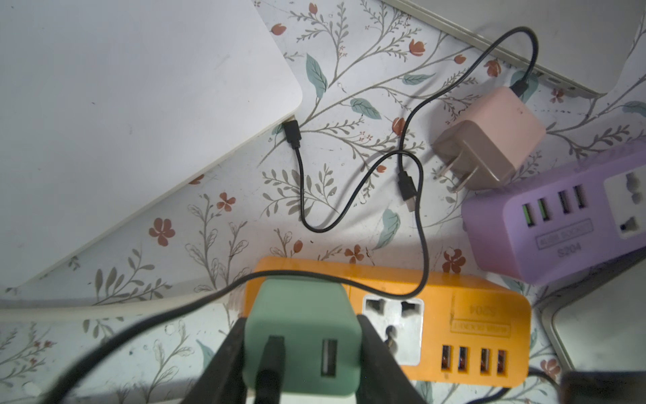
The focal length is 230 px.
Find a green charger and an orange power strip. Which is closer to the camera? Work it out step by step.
Green charger: pixel (303, 312), depth ≈ 8.1 cm
Orange power strip: pixel (476, 317), depth ≈ 11.6 cm
Depths: 8.1 < 11.6
Closer to the camera: green charger
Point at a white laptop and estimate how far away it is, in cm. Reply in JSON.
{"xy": [140, 87], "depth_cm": 13.1}
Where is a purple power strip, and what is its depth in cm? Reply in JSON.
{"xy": [546, 228], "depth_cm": 12.1}
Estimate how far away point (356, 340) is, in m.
0.076
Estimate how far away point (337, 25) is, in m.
0.148
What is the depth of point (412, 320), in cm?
11.7
